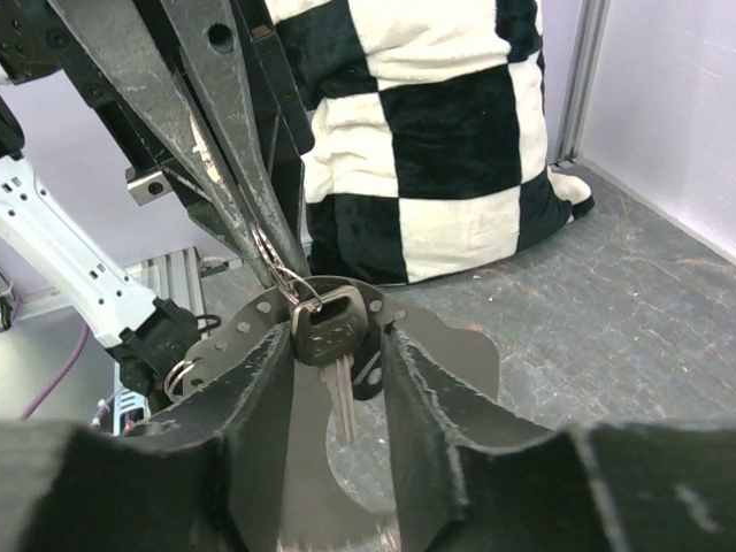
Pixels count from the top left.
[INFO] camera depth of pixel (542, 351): 61.3 centimetres
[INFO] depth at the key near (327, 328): 14.7 centimetres
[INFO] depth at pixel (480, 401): 8.9 centimetres
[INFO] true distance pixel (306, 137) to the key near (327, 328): 9.4 centimetres
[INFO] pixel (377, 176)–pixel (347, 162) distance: 4.5 centimetres
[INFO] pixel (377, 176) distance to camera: 63.7 centimetres
